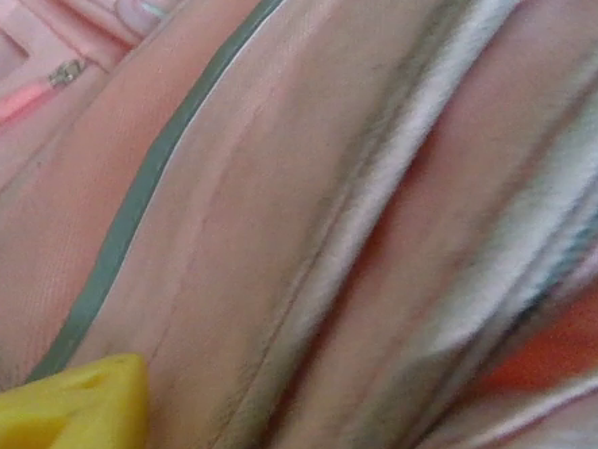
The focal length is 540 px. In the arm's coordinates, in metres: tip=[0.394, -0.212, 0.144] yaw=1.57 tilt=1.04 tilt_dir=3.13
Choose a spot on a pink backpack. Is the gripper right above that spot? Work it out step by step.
Pink backpack: at (371, 187)
Going straight down, the gripper lands at: (249, 384)
Error right in the image ≈ 0.018 m
Error up in the image ≈ 0.021 m
Image right, in the arm's axes = (cos(yaw), sin(yaw)) = (cos(1.57), sin(1.57)) = (0.001, 1.000)
Image up, in the arm's axes = (-sin(yaw), cos(yaw)) = (-1.000, 0.001)
Move = error right × image right + error up × image up = 0.018 × (0.001, 1.000) + 0.021 × (-1.000, 0.001) = (-0.021, 0.018) m
Target = tip + move = (0.394, -0.212) + (-0.021, 0.018) = (0.373, -0.194) m
Distance to move = √((-0.021)² + 0.018²) = 0.028 m
Lined up (within 0.02 m)? 0.028 ≥ 0.02, so no
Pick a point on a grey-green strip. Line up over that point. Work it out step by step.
Grey-green strip: at (87, 307)
Going straight down, the gripper lands at: (249, 384)
Error right in the image ≈ -0.033 m
Error up in the image ≈ 0.017 m
Image right, in the arm's axes = (cos(yaw), sin(yaw)) = (cos(1.57), sin(1.57)) = (0.001, 1.000)
Image up, in the arm's axes = (-sin(yaw), cos(yaw)) = (-1.000, 0.001)
Move = error right × image right + error up × image up = -0.033 × (0.001, 1.000) + 0.017 × (-1.000, 0.001) = (-0.017, -0.033) m
Target = tip + move = (0.394, -0.212) + (-0.017, -0.033) = (0.377, -0.245) m
Distance to move = √((-0.017)² + (-0.033)²) = 0.037 m
Lined up to begin with (within 0.02 m)? 0.037 ≥ 0.02, so no
